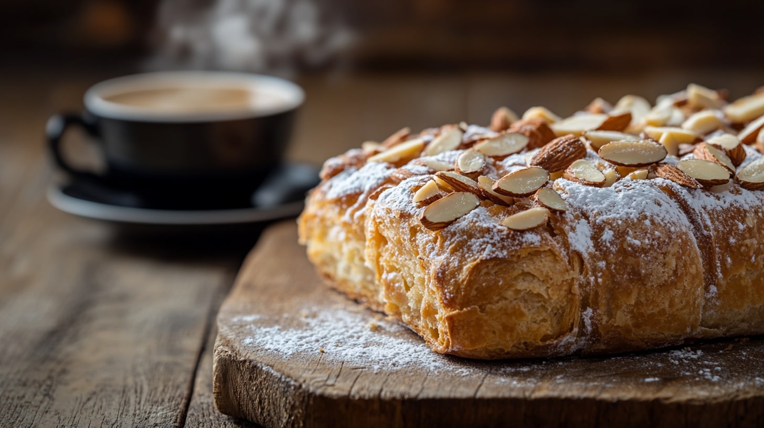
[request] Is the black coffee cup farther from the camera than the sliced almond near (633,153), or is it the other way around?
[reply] The black coffee cup
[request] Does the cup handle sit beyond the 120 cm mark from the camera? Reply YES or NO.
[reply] NO
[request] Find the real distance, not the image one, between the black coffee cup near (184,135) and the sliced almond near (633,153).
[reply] 23.3 cm
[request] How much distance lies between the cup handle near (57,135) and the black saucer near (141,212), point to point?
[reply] 7.2 cm
